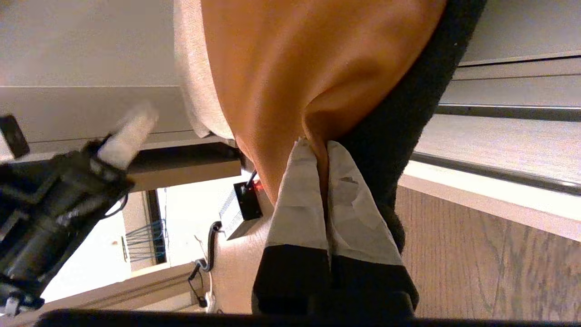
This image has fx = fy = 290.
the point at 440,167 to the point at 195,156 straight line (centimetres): 61.9
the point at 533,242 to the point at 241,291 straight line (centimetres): 94.3
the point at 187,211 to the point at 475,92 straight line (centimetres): 167.0
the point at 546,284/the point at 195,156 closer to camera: point at 546,284
